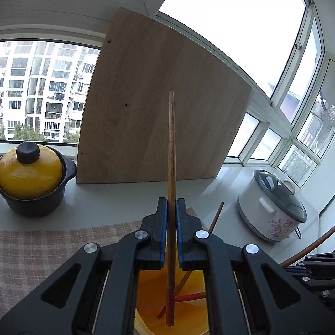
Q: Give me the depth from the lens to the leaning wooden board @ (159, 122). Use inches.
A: The leaning wooden board @ (159, 122) sits about 15 inches away.
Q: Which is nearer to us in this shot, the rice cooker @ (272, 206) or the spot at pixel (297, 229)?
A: The rice cooker @ (272, 206) is closer to the camera.
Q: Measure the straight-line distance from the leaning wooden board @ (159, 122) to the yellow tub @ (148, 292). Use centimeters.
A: approx 37 centimeters
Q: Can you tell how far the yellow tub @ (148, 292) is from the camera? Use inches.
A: The depth is 9 inches.
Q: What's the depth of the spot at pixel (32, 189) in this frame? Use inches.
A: About 8 inches.
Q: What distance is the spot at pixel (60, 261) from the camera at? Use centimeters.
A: That's 19 centimeters.
